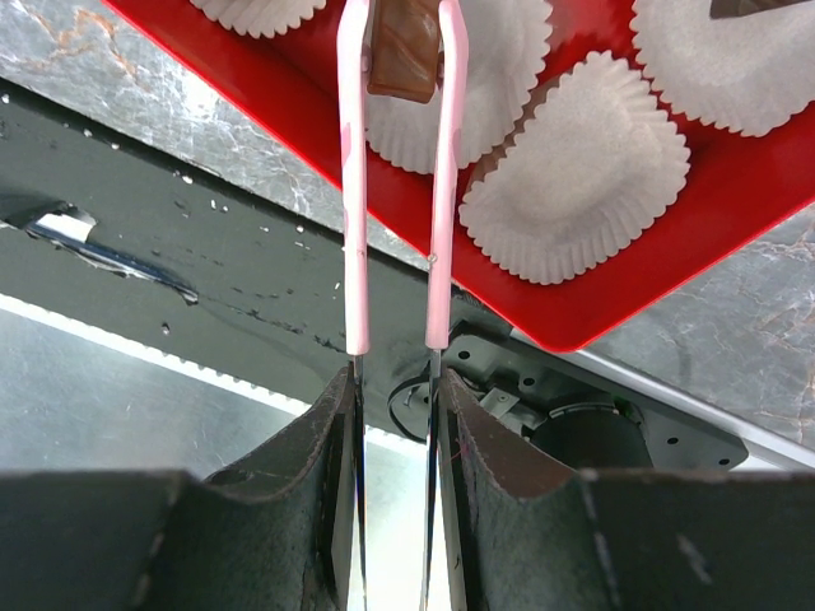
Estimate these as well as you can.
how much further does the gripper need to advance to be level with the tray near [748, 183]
0.054 m
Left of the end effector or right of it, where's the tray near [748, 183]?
Right
